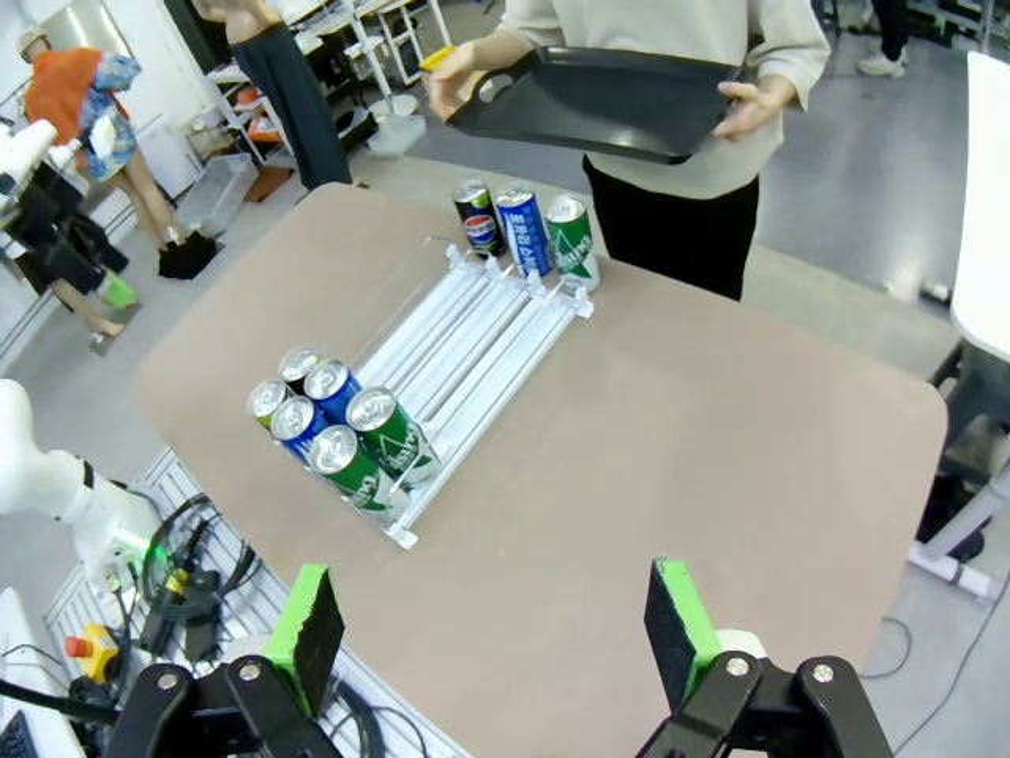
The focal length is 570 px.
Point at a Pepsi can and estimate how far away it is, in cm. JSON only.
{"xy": [332, 386], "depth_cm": 57.8}
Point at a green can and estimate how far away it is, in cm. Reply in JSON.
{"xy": [570, 232], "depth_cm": 66.5}
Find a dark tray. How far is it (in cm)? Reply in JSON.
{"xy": [643, 106], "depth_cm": 65.6}
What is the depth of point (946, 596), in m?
1.119
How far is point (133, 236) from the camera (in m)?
3.461
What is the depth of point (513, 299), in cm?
77.0
